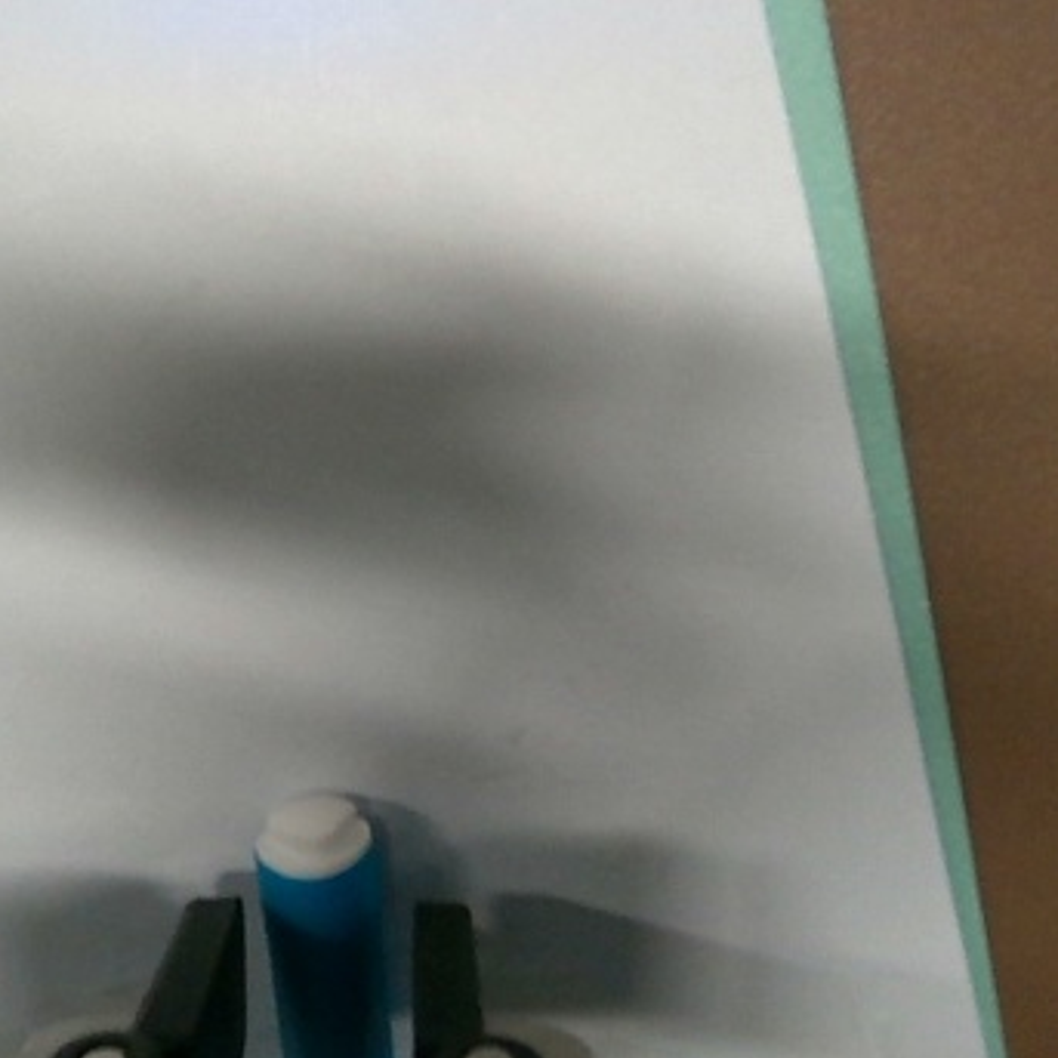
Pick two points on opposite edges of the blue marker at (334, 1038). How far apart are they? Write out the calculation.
Actual span ≈ 1.5 cm
Edges: (282, 1041), (393, 1035)
Span in pixels = √((393 − 282)² + (1041 − 1035)²) = 111 px
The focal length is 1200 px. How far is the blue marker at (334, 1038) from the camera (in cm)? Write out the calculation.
Distance = focal length × actual span / span in pixels = 1200 × 1.5 / 111 = 16.2 cm
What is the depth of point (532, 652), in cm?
15.9
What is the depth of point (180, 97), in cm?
14.4
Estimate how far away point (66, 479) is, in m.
0.155
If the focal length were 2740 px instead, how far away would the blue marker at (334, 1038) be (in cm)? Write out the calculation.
Distance = focal length × actual span / span in pixels = 2740 × 1.5 / 111 = 37.0 cm
